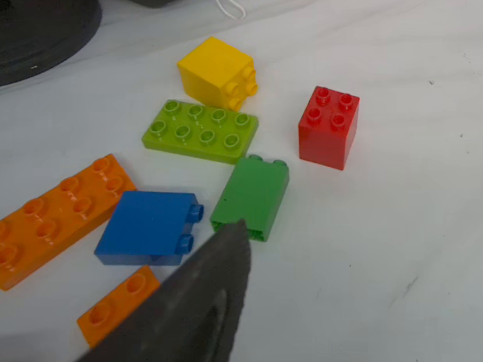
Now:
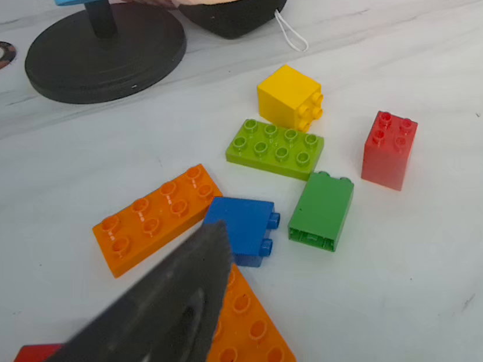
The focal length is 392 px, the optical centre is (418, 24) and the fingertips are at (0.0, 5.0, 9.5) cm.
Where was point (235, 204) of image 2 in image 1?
[149, 199]
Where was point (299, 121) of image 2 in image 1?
[227, 99]
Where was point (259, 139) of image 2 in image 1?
[181, 122]
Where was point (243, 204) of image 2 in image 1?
[158, 198]
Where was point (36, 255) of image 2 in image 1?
out of view
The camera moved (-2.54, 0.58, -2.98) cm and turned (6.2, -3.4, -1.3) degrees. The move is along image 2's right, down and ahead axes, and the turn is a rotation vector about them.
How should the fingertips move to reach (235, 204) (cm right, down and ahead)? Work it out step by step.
Match in image 1: (149, 199)
Lens distortion: small
Without the rotation = (149, 199) rotated by (-6.2, 3.4, 1.3) degrees = (164, 238)
Parallax in x = 164 - 235 = -71 px
Pixels from centre = 164 - 418 = -254 px
Depth = (focal length * move right - pixels from centre * move ahead) / parallax = (392 * (-2.54) - (-254) * (-2.98)) / (-71) = (-995.68 - 756.92) / (-71) = -1752.6 / (-71) = 24.7 cm
Right of the camera: about -11.5 cm
Down from the camera: about 10.6 cm
Offset = (right, down, depth) - fingertips = (-11.5, 10.6, 24.7) - (0.0, 5.0, 9.5) = (-11.5, 5.6, 15.2) cm
If I closed now, would that point be between the fingertips? no
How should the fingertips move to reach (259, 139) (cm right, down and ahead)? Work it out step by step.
Match in image 1: (181, 122)
Lens distortion: small
Without the rotation = (181, 122) rotated by (-6.2, 3.4, 1.3) degrees = (202, 159)
Parallax in x = 202 - 259 = -57 px
Pixels from centre = 202 - 418 = -216 px
Depth = (focal length * move right - pixels from centre * move ahead) / parallax = (392 * (-2.54) - (-216) * (-2.98)) / (-57) = (-995.68 - 643.68) / (-57) = -1639.36 / (-57) = 28.8 cm
Right of the camera: about -11.7 cm
Down from the camera: about 7.9 cm
Offset = (right, down, depth) - fingertips = (-11.7, 7.9, 28.8) - (0.0, 5.0, 9.5) = (-11.7, 2.9, 19.3) cm
If I closed now, would that point be between the fingertips? no
